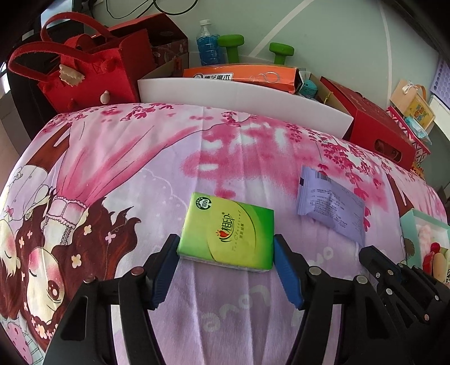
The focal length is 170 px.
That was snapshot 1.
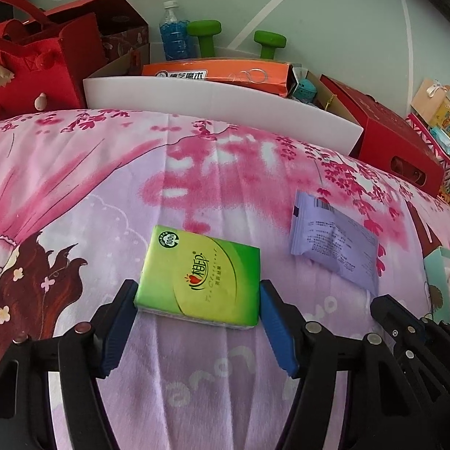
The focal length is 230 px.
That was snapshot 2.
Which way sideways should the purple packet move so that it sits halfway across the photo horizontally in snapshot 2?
left

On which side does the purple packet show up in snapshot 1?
right

